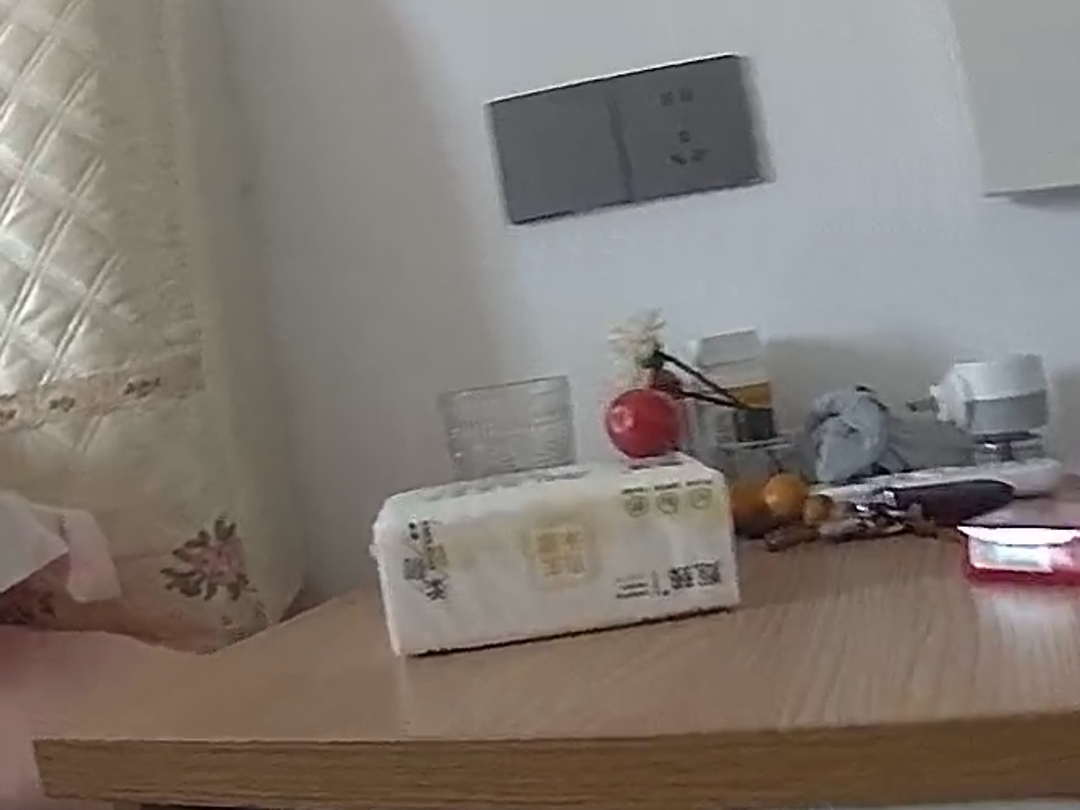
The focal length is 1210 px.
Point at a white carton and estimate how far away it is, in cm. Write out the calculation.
Location: (512, 558)
Opposite edges: (380, 577), (731, 525)
Span in the image = √((731 − 380)² + (577 − 525)²) = 355 px
Real span ≈ 13.3 cm
Distance from the camera = focal length × real span / span in the image = 1210 × 13.3 / 355 = 45.3 cm
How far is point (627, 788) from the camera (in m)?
0.330
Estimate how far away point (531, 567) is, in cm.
44.7
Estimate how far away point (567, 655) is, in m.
0.430
